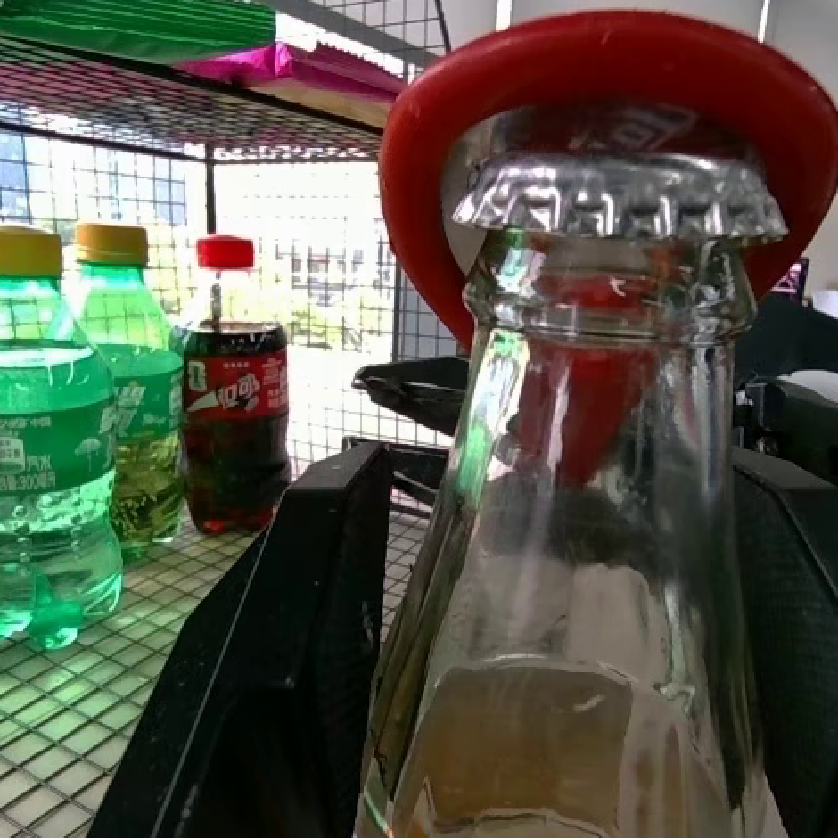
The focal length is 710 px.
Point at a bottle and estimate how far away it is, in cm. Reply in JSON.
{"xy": [18, 375], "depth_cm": 24.7}
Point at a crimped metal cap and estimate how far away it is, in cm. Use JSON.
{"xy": [544, 197], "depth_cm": 6.7}
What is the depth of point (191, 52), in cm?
18.2
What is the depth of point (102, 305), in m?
0.312
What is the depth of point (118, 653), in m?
0.273
